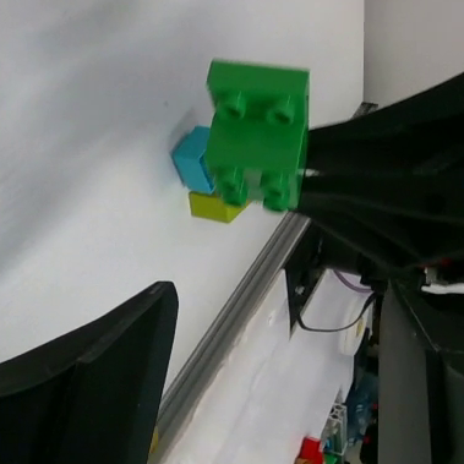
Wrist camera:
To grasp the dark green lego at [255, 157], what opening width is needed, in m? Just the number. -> 0.032
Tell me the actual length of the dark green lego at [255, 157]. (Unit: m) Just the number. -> 0.046
